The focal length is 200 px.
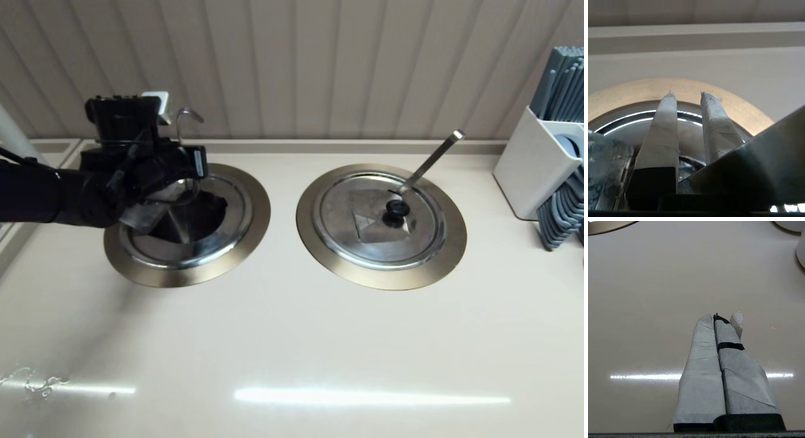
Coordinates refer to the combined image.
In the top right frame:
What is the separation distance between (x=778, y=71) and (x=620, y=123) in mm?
208

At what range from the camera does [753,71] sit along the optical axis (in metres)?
0.263

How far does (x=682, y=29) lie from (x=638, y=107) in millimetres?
108

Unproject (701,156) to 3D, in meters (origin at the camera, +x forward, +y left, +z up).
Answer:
(0.202, -0.004, -0.049)

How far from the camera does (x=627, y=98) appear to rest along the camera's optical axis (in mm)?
204

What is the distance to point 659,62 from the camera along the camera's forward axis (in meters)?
0.244

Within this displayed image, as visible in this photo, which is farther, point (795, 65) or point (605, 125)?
point (795, 65)

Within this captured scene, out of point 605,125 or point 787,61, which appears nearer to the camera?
point 605,125

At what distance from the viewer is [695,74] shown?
0.807 feet

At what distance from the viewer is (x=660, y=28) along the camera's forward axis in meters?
0.230

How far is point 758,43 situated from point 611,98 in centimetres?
19.8

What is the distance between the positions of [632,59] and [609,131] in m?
0.100

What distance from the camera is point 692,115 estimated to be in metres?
0.214

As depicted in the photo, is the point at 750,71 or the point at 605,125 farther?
the point at 750,71

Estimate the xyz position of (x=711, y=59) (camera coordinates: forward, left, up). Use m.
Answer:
(0.260, -0.019, 0.064)

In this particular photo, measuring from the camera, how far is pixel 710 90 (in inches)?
9.02

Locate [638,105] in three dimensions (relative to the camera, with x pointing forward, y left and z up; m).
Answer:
(0.204, 0.062, 0.003)

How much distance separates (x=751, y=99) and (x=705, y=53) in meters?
0.083

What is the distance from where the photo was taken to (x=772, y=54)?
27.9 centimetres

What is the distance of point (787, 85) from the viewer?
0.262 meters

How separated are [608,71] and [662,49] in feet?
0.242
